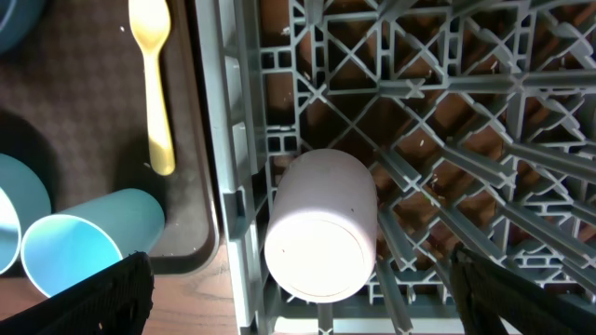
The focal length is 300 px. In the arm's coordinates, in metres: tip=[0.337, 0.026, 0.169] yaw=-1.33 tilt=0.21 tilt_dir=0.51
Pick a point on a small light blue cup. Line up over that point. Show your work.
Small light blue cup: pixel (81, 238)
Spot straight below the gripper: (301, 212)
Gap right in the picture ≈ -0.191 m
Gap up in the picture ≈ -0.062 m
Picture right, in the arm's axes = (cos(yaw), sin(yaw)) = (cos(-1.33), sin(-1.33)) = (0.238, -0.971)
Picture up, in the arm's axes = (-sin(yaw), cos(yaw)) = (0.971, 0.238)
Move = gap right × picture right + gap up × picture up = -0.191 × (0.238, -0.971) + (-0.062) × (0.971, 0.238) = (-0.106, 0.171) m
Target = tip + move = (0.337, 0.026) + (-0.106, 0.171) = (0.231, 0.197) m
Length of the move = √((-0.106)² + 0.171²) = 0.201 m
Lined up to begin with (within 0.02 m)? 0.201 ≥ 0.02, so no
